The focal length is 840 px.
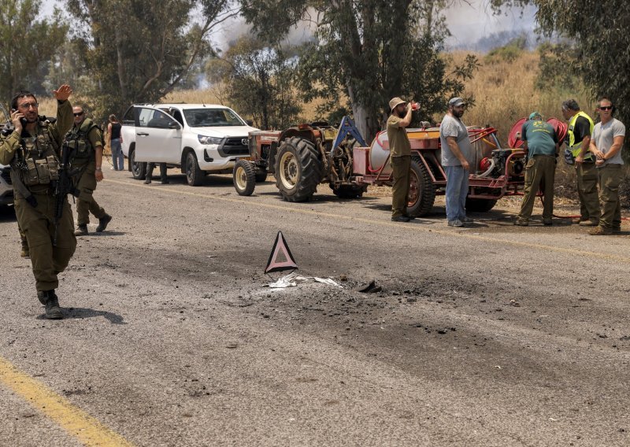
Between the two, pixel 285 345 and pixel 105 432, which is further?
pixel 285 345

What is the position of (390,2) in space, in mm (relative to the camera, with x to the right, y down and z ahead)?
(1920, -5582, 21312)

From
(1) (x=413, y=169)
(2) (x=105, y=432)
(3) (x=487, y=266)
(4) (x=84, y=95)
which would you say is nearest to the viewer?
(2) (x=105, y=432)

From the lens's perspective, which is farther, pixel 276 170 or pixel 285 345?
pixel 276 170

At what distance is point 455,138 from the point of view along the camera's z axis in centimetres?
1268

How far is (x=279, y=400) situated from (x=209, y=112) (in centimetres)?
1708

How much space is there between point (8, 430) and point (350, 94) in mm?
18781

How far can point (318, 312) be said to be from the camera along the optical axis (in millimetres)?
7355

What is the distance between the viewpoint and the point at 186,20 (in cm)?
3862

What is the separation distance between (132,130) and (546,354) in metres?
19.1

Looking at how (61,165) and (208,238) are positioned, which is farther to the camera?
(208,238)

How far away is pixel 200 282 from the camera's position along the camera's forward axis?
341 inches

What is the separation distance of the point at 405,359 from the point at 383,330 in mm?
802

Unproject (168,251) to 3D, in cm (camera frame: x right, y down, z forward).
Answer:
(-185, 35, 1070)

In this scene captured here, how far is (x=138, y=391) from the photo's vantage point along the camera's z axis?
5305mm

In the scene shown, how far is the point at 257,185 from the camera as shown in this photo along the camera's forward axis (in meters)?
20.4

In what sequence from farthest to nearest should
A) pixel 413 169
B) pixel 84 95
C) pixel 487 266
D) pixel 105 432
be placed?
1. pixel 84 95
2. pixel 413 169
3. pixel 487 266
4. pixel 105 432

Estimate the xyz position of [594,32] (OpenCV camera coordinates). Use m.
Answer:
(4.89, -3.33, 14.73)

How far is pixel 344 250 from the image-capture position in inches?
418

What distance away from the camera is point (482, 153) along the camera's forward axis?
13797 millimetres

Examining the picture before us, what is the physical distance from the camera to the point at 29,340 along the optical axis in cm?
654

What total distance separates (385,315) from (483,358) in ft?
4.61

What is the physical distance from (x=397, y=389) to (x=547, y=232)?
24.4ft
